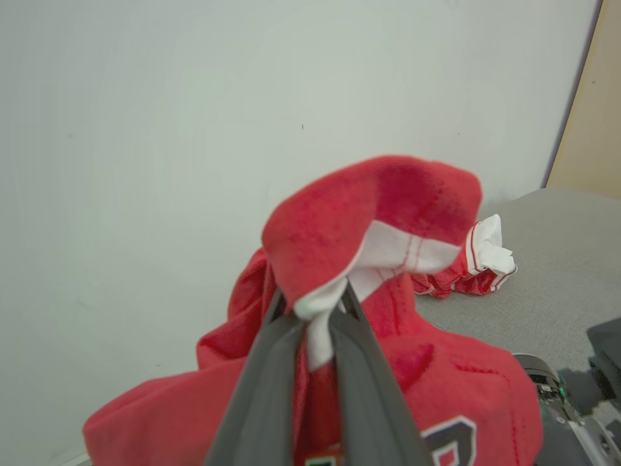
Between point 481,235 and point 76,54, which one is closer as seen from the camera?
point 76,54

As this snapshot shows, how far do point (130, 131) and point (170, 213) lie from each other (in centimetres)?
13.2

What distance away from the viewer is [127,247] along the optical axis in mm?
474

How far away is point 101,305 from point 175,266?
0.124 meters

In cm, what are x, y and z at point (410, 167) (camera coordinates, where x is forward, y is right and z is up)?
(9.0, 2.8, 1.9)

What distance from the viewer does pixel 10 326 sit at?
407mm

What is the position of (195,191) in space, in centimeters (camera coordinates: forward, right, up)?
(51.2, -18.8, 6.8)

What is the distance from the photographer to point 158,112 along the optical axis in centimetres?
44.5

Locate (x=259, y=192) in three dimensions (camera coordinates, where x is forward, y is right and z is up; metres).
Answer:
(0.587, -0.095, 0.075)

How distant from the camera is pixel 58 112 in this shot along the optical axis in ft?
1.232

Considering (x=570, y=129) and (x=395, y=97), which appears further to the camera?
(x=570, y=129)

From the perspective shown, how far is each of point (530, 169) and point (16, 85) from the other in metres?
1.638

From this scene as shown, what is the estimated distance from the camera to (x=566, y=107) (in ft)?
4.497

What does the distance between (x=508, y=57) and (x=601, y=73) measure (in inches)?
21.90

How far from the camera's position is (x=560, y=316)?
0.475 metres

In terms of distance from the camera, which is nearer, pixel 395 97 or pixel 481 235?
pixel 481 235

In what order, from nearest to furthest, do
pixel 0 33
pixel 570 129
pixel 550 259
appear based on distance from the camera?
1. pixel 0 33
2. pixel 550 259
3. pixel 570 129

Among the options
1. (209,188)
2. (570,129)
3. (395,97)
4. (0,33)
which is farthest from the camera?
(570,129)

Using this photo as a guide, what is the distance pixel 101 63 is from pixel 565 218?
99.0cm

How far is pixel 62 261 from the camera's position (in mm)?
425

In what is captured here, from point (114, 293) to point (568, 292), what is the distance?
0.745m

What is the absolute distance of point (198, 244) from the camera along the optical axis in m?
0.546

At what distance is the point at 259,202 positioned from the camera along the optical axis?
594 mm
